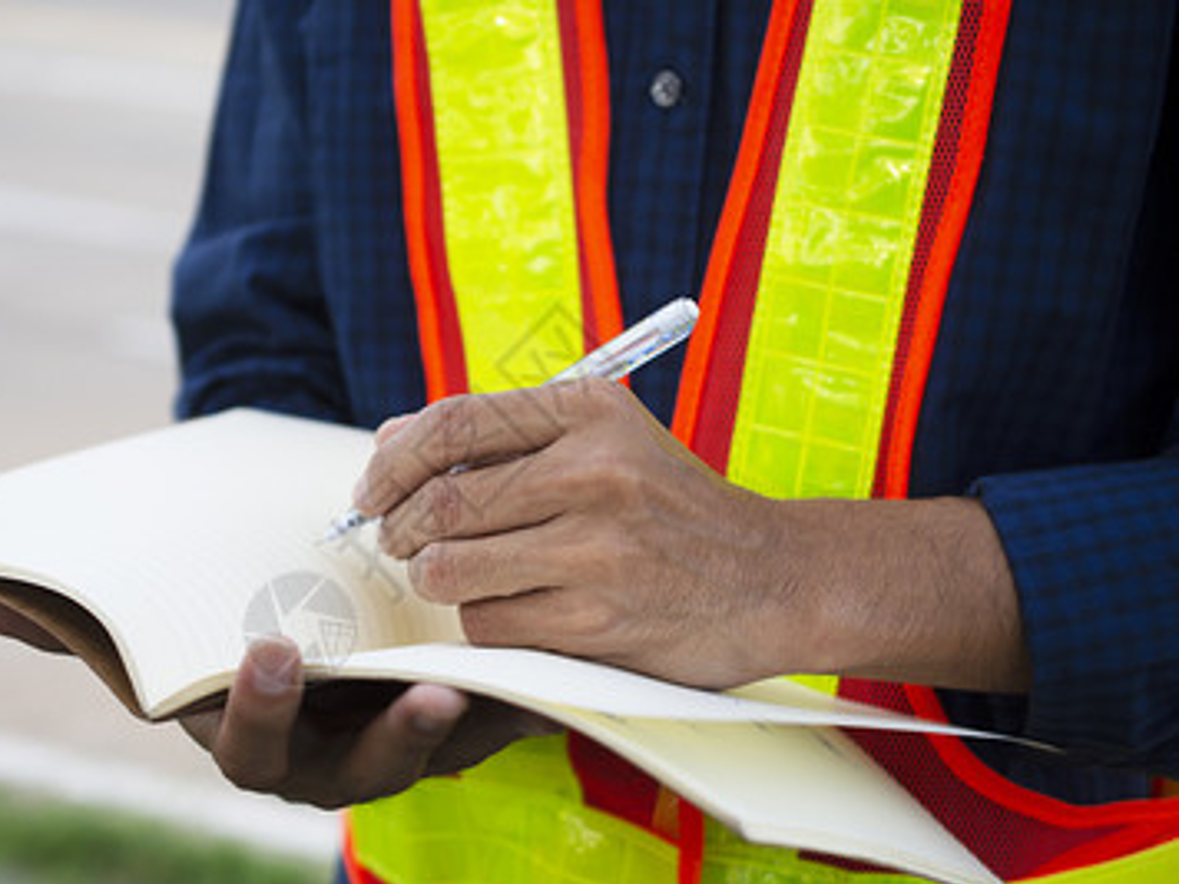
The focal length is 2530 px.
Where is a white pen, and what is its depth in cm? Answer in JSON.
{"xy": [594, 365], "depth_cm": 72.8}
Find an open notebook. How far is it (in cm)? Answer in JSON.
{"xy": [349, 610], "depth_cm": 74.5}
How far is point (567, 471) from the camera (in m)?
0.687
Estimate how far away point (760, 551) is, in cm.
68.8
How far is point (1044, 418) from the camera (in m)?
0.745
